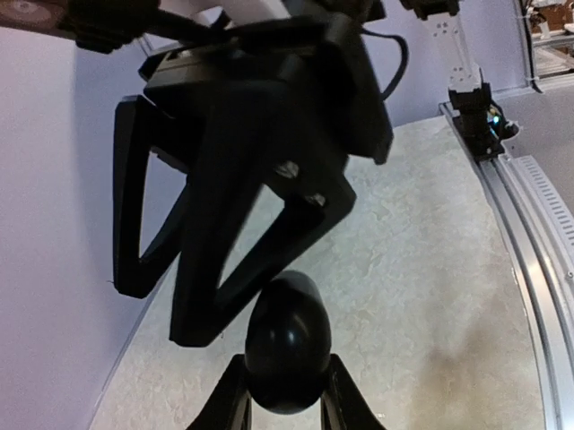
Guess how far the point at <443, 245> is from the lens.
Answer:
417 mm
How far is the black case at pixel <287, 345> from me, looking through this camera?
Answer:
78 mm
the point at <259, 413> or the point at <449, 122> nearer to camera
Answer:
the point at <259, 413>
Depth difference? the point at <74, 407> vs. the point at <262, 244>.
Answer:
312 mm
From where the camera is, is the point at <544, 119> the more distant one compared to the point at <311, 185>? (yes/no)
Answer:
yes
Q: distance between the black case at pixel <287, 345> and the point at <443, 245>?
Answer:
415 mm
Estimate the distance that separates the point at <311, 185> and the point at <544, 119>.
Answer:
727 mm
